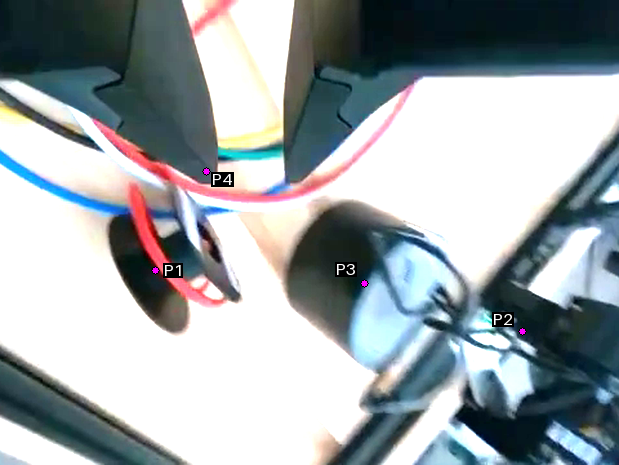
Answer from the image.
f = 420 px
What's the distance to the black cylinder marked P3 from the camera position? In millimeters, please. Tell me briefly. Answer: About 253 millimeters.
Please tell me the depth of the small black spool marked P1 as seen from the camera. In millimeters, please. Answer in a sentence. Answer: The small black spool marked P1 sits about 206 millimeters away.
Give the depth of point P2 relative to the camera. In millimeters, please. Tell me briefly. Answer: Somewhere near 492 millimeters.
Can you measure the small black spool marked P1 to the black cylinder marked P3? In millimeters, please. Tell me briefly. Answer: Roughly 120 millimeters in a straight line.
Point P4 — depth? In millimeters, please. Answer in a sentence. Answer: It's roughly 97 millimeters from the lens.
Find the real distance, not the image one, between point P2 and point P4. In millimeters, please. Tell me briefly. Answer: About 496 millimeters apart.
